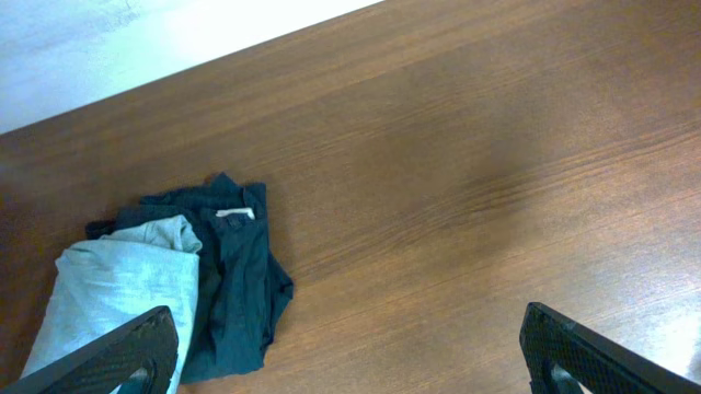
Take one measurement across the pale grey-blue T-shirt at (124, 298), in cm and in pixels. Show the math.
Physical span ≈ 16.9 cm
Opposite edges: (53, 291), (196, 306)
Apparent span = √((196 - 53)² + (306 - 291)²) = 144 px
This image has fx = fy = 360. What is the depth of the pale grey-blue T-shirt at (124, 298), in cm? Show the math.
Distance from the camera = focal length × physical span / apparent span = 360 × 16.9 / 144 = 42.2 cm
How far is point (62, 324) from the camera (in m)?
0.384
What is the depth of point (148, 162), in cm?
56.5
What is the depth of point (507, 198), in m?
0.492
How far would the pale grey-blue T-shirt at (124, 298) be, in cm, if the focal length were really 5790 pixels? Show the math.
Distance from the camera = focal length × physical span / apparent span = 5790 × 16.9 / 144 = 679.5 cm
